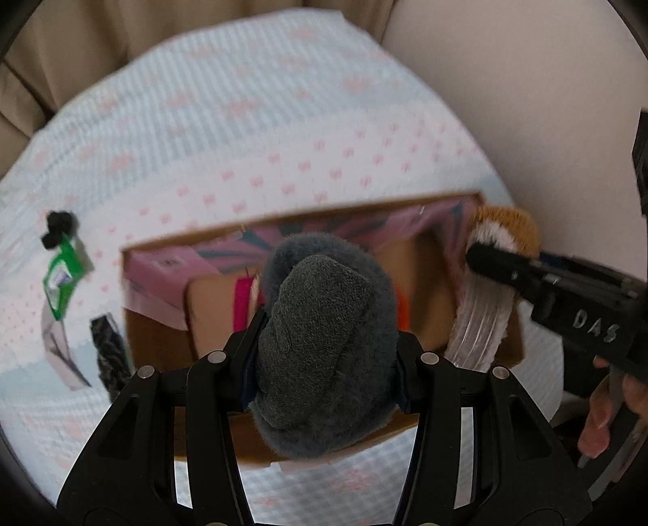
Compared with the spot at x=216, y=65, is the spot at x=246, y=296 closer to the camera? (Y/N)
Y

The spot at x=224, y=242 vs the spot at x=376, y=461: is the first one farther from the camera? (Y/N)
N

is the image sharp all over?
No, it's a bit soft and blurry, especially in the background.

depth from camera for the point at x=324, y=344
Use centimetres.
about 7.5 centimetres

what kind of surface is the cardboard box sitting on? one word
fabric

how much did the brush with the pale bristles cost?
can't tell from a photo

